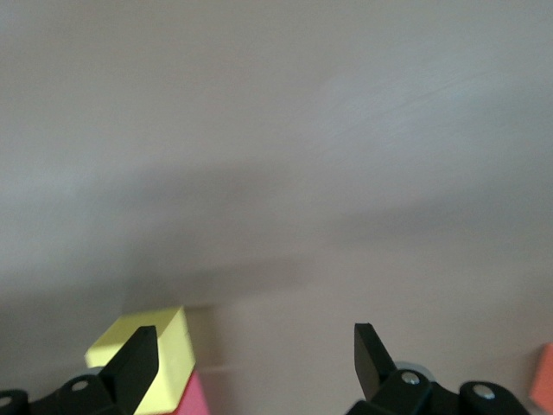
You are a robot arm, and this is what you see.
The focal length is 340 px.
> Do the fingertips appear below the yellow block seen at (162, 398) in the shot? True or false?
false
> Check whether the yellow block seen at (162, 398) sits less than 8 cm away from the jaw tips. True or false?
false
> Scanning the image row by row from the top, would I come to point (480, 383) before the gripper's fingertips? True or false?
false
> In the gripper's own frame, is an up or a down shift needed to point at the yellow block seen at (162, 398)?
down
